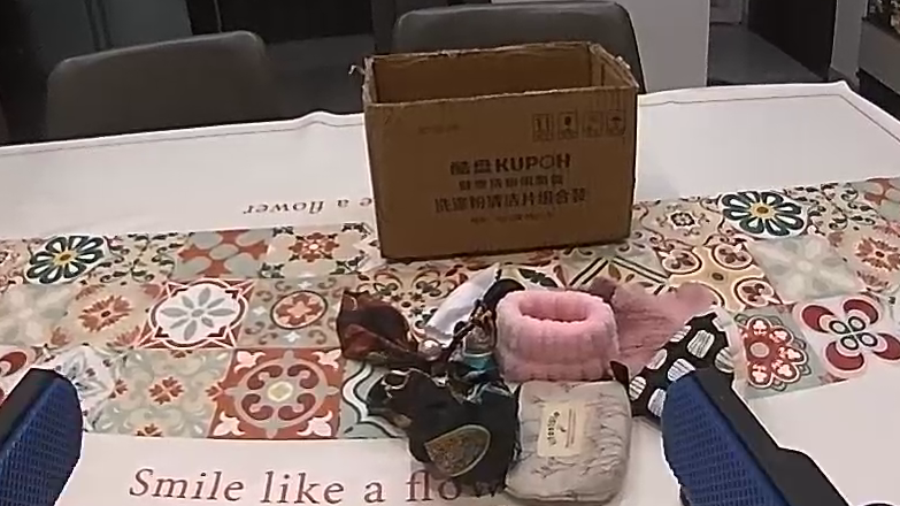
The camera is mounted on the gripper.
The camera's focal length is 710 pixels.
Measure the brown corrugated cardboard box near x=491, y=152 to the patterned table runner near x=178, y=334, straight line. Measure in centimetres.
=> roughly 30.7 cm
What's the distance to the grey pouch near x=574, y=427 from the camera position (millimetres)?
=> roughly 416 mm
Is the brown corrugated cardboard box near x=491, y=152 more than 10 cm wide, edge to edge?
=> yes
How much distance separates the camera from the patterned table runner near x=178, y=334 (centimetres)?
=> roughly 57.8 cm
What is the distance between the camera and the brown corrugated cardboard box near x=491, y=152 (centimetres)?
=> roughly 58.6 cm
